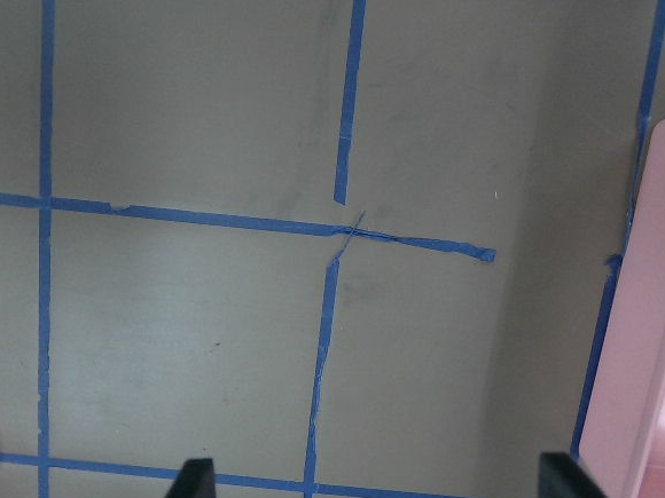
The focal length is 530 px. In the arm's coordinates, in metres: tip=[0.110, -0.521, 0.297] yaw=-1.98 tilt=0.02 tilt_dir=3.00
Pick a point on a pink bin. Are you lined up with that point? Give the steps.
Pink bin: pixel (641, 429)
Going straight down, the gripper lands at: (349, 302)
Offset right in the image ≈ 0.204 m
Offset up in the image ≈ -0.081 m
Image right, in the arm's axes = (cos(yaw), sin(yaw)) = (cos(-1.98), sin(-1.98)) = (-0.398, -0.917)
Image up, in the arm's axes = (-sin(yaw), cos(yaw)) = (0.917, -0.398)
Move = offset right × image right + offset up × image up = 0.204 × (-0.398, -0.917) + (-0.081) × (0.917, -0.398) = (-0.155, -0.155) m
New position = tip + move = (0.110, -0.521) + (-0.155, -0.155) = (-0.045, -0.676) m
Distance to move = √((-0.155)² + (-0.155)²) = 0.219 m
Lined up (within 0.02 m)? 0.219 ≥ 0.02, so no
